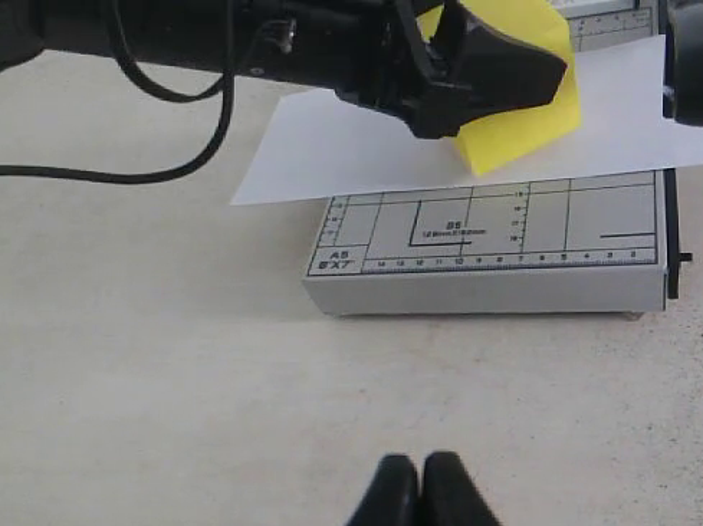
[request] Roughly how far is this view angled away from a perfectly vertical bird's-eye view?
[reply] 47°
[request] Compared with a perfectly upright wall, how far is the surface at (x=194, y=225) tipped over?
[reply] 90°
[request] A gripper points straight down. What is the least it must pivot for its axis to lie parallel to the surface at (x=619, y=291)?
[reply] 1°
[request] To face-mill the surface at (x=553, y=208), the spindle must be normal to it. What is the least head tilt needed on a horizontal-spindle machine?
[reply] 90°
